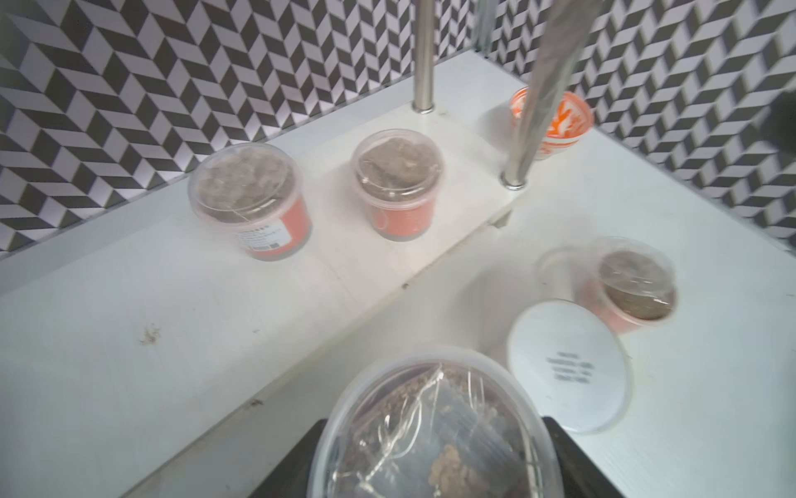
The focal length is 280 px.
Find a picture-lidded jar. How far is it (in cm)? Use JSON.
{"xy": [244, 187], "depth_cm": 21.2}
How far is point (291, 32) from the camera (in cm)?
36.2
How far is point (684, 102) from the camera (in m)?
0.416
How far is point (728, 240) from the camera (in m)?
0.367
